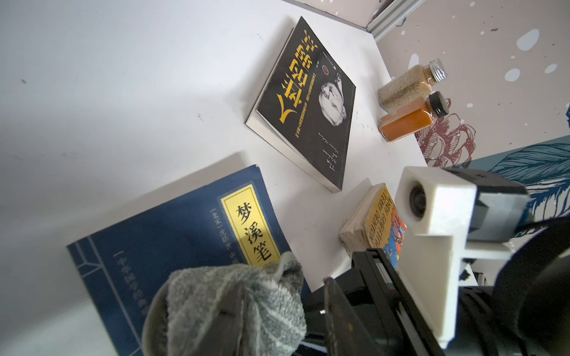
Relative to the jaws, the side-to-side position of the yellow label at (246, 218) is 0.032 metres left.
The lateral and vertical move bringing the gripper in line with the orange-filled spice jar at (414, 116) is 0.237 metres right and 0.013 metres up.
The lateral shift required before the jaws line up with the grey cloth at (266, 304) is 0.009 metres left.
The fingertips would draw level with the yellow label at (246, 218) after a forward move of 0.073 metres.
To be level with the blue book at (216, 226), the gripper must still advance 0.059 metres.
